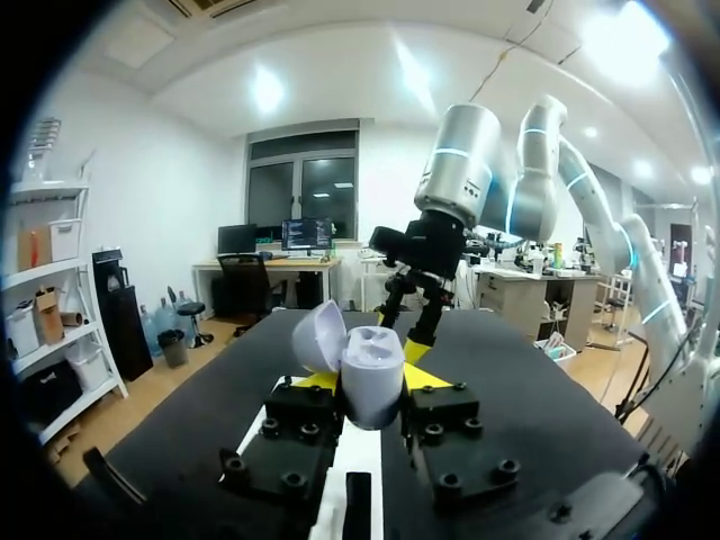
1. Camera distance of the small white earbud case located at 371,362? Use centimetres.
8.6 centimetres
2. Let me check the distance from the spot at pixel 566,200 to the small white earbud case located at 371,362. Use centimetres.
360.1 centimetres
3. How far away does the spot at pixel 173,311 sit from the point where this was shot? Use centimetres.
165.4 centimetres
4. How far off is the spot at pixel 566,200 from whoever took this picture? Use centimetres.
228.0 centimetres
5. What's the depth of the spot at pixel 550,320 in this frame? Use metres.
1.385 metres
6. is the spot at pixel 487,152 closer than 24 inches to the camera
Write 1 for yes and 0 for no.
1
